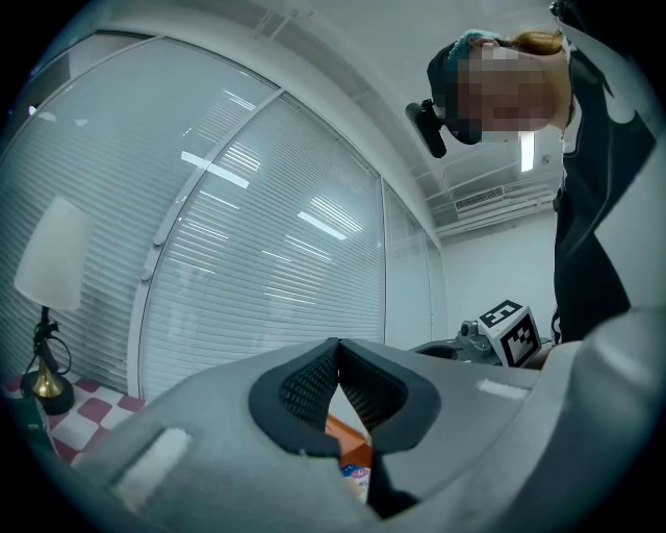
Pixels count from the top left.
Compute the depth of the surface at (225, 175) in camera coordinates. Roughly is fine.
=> The camera's distance to the surface at (225, 175) comes out to 46 centimeters.
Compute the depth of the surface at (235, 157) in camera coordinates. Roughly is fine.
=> The camera's distance to the surface at (235, 157) comes out to 49 centimeters.
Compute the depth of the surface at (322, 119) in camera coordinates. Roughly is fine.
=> The camera's distance to the surface at (322, 119) comes out to 91 centimeters.
